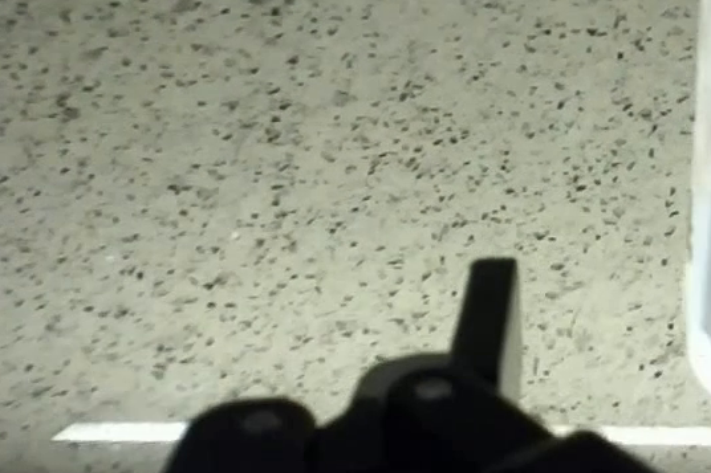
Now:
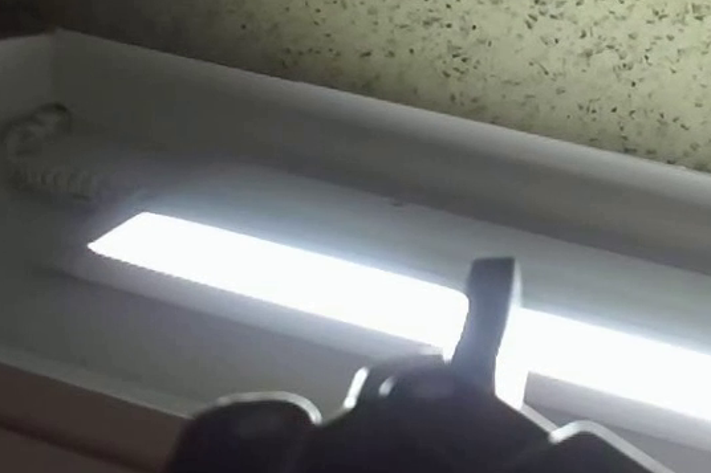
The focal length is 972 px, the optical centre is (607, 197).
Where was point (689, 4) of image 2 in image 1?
[332, 322]
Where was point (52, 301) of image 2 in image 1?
out of view
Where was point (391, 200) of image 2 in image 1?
out of view
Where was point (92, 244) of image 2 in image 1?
out of view
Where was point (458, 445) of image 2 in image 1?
on the gripper
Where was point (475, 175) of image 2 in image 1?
out of view
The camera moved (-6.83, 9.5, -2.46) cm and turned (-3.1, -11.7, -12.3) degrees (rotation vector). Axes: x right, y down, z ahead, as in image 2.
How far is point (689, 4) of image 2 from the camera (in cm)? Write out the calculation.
Same point in image 1: (332, 322)
Lens distortion: small
Without the rotation = (332, 322) rotated by (3.1, 11.7, 12.3) degrees = (523, 227)
Shift in y = 227 - 4 = 223 px
Pixels from centre = 227 - 197 = 30 px
Depth = (focal length × move down - pixels from centre × move ahead) / shift = (972 × 9.5 - 30 × (-2.46)) / 223 = (9234 - (-73.8)) / 223 = 9307.8 / 223 = 41.7 cm
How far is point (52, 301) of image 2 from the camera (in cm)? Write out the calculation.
Same point in image 1: out of view, so can't triangulate
Depth ≈ 33.6 cm
